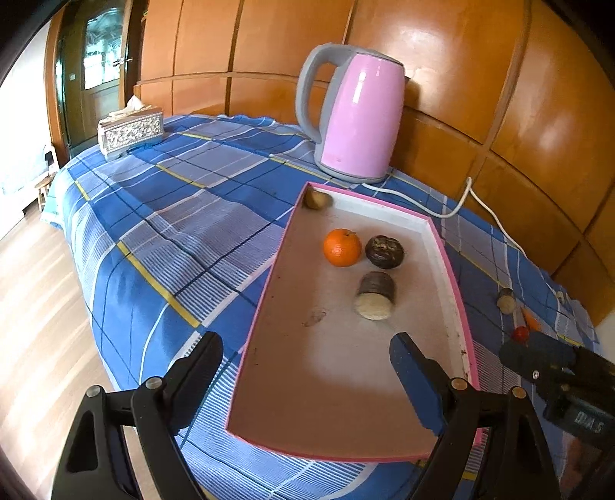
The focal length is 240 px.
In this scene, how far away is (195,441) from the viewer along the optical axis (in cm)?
13.2

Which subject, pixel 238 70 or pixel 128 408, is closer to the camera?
pixel 128 408

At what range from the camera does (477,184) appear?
1.365 feet

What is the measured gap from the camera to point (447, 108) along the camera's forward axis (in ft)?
1.166

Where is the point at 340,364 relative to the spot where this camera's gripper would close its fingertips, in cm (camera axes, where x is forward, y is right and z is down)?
(4.0, 2.8, 4.0)

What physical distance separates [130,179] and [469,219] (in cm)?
67.5

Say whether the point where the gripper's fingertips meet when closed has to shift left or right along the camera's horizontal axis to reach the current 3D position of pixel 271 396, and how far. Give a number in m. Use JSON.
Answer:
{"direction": "left", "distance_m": 0.023}

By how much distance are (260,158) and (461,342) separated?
1.406ft

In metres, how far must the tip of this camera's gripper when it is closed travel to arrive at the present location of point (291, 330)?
0.057

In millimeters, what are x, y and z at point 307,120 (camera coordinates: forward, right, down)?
(338, 4, -244)

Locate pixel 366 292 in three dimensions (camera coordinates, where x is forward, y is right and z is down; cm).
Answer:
(19.6, 5.2, 2.1)

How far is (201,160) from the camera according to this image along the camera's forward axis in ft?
1.268

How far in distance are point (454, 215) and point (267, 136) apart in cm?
46.5

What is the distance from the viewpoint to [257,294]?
20.2 cm

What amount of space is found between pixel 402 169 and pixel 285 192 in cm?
33.6

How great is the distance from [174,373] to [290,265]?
16.9cm

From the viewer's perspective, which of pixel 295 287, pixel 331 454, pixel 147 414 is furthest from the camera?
pixel 295 287

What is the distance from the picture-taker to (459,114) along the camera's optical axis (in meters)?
0.348

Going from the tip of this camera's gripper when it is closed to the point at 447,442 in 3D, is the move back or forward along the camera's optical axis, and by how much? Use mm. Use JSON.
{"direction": "back", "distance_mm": 89}

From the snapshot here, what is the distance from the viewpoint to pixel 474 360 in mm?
155

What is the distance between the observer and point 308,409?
143 mm

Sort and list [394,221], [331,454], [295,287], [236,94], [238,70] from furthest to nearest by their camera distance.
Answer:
1. [236,94]
2. [238,70]
3. [394,221]
4. [295,287]
5. [331,454]

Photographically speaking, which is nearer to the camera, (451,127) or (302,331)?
(302,331)

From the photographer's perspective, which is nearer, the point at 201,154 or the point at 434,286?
the point at 434,286

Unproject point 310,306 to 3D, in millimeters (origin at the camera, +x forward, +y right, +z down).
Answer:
(204, 5, 34)

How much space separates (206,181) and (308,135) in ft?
0.613

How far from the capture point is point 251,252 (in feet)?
0.784
